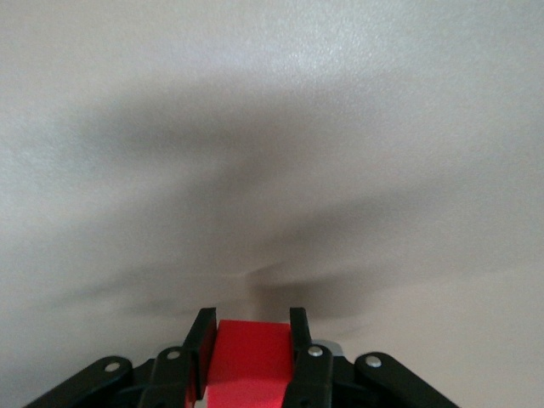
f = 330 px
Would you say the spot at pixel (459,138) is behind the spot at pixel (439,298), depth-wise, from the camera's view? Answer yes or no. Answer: No.
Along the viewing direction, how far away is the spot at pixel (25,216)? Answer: Approximately 166 mm.
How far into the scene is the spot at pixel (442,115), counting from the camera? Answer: Approximately 150 mm.
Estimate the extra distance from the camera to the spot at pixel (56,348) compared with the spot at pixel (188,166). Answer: Approximately 34 mm.
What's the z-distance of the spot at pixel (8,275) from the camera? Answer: Approximately 176 mm.
